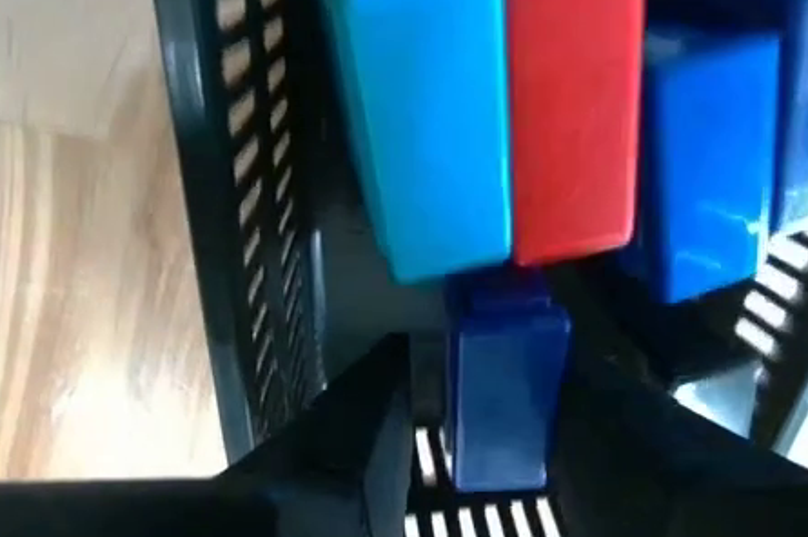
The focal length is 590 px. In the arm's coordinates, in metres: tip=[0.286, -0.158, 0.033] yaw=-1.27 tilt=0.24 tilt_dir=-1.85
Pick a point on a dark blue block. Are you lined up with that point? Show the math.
Dark blue block: at (507, 378)
Going straight down, the gripper lands at: (485, 352)
Error right in the image ≈ -0.003 m
Error up in the image ≈ 0.011 m (measured parallel to the ground, though from here the point appears below the landing spot)
Image right, in the arm's axes = (cos(yaw), sin(yaw)) = (cos(-1.27), sin(-1.27)) = (0.296, -0.955)
Image up, in the arm's axes = (-sin(yaw), cos(yaw)) = (0.955, 0.296)
Move = error right × image right + error up × image up = -0.003 × (0.296, -0.955) + 0.011 × (0.955, 0.296) = (0.010, 0.006) m
New position = tip + move = (0.286, -0.158) + (0.010, 0.006) = (0.296, -0.152) m
Distance to move = √(0.010² + 0.006²) = 0.012 m
Lined up (within 0.02 m)? 0.012 < 0.02, so yes
